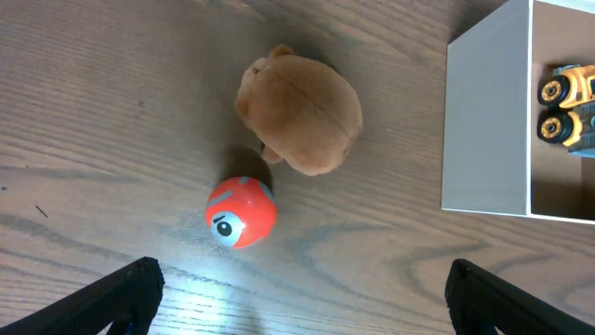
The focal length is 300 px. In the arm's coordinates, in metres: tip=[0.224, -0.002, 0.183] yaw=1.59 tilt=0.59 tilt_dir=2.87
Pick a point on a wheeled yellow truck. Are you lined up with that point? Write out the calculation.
Wheeled yellow truck: pixel (564, 92)
Going straight down, the gripper lands at: (263, 230)
Error right in the picture ≈ 0.319 m
Error up in the picture ≈ 0.141 m
Picture right, in the arm's axes = (cos(yaw), sin(yaw)) = (cos(1.59), sin(1.59)) = (-0.019, 1.000)
Picture up, in the arm's axes = (-sin(yaw), cos(yaw)) = (-1.000, -0.019)
Move = error right * picture right + error up * picture up = 0.319 * (-0.019, 1.000) + 0.141 * (-1.000, -0.019) = (-0.147, 0.316) m
New position = tip + move = (0.224, -0.002) + (-0.147, 0.316) = (0.077, 0.314) m
Length of the move = sqrt((-0.147)^2 + 0.316^2) = 0.349 m
Lined up (within 0.02 m)? 0.349 >= 0.02, so no
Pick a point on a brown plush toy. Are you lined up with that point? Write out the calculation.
Brown plush toy: pixel (298, 102)
Going straight down, the gripper lands at: (263, 230)
Error right in the picture ≈ 0.023 m
Error up in the picture ≈ 0.096 m
Picture right, in the arm's axes = (cos(yaw), sin(yaw)) = (cos(1.59), sin(1.59)) = (-0.019, 1.000)
Picture up, in the arm's axes = (-sin(yaw), cos(yaw)) = (-1.000, -0.019)
Move = error right * picture right + error up * picture up = 0.023 * (-0.019, 1.000) + 0.096 * (-1.000, -0.019) = (-0.096, 0.021) m
New position = tip + move = (0.224, -0.002) + (-0.096, 0.021) = (0.128, 0.019) m
Length of the move = sqrt((-0.096)^2 + 0.021^2) = 0.098 m
Lined up (within 0.02 m)? 0.098 >= 0.02, so no
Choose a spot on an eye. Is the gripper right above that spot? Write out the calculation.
Eye: pixel (226, 227)
Going straight down, the gripper lands at: (263, 230)
Error right in the picture ≈ -0.028 m
Error up in the picture ≈ 0.003 m
Picture right, in the arm's axes = (cos(yaw), sin(yaw)) = (cos(1.59), sin(1.59)) = (-0.019, 1.000)
Picture up, in the arm's axes = (-sin(yaw), cos(yaw)) = (-1.000, -0.019)
Move = error right * picture right + error up * picture up = -0.028 * (-0.019, 1.000) + 0.003 * (-1.000, -0.019) = (-0.002, -0.028) m
New position = tip + move = (0.224, -0.002) + (-0.002, -0.028) = (0.222, -0.030) m
Length of the move = sqrt((-0.002)^2 + (-0.028)^2) = 0.028 m
Lined up (within 0.02 m)? 0.028 >= 0.02, so no
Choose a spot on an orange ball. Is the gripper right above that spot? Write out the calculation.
Orange ball: pixel (240, 214)
Going straight down, the gripper lands at: (263, 230)
Error right in the picture ≈ -0.018 m
Error up in the picture ≈ 0.013 m
Picture right, in the arm's axes = (cos(yaw), sin(yaw)) = (cos(1.59), sin(1.59)) = (-0.019, 1.000)
Picture up, in the arm's axes = (-sin(yaw), cos(yaw)) = (-1.000, -0.019)
Move = error right * picture right + error up * picture up = -0.018 * (-0.019, 1.000) + 0.013 * (-1.000, -0.019) = (-0.013, -0.018) m
New position = tip + move = (0.224, -0.002) + (-0.013, -0.018) = (0.211, -0.020) m
Length of the move = sqrt((-0.013)^2 + (-0.018)^2) = 0.022 m
Lined up (within 0.02 m)? 0.022 >= 0.02, so no
